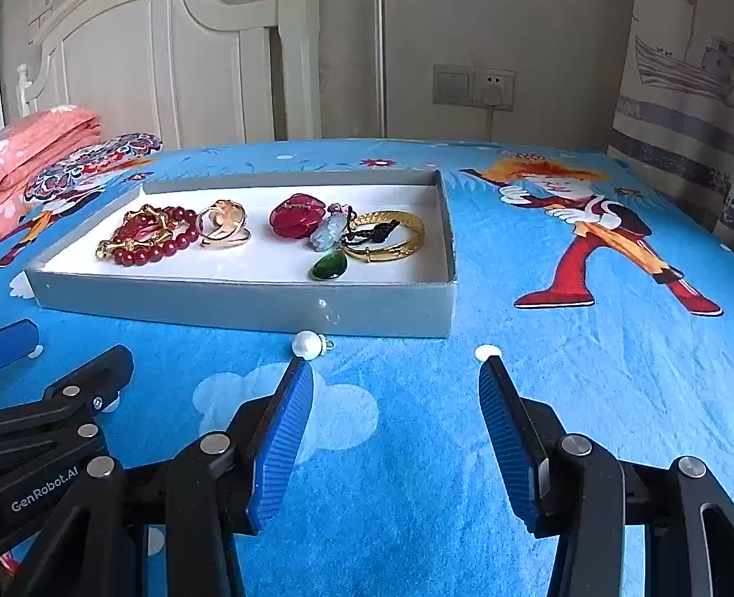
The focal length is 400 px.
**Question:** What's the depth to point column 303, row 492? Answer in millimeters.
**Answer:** approximately 131 mm

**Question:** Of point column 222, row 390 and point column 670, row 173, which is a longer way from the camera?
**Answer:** point column 670, row 173

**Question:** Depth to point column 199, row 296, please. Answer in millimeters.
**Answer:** approximately 194 mm

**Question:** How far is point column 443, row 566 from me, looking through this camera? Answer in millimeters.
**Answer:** approximately 104 mm

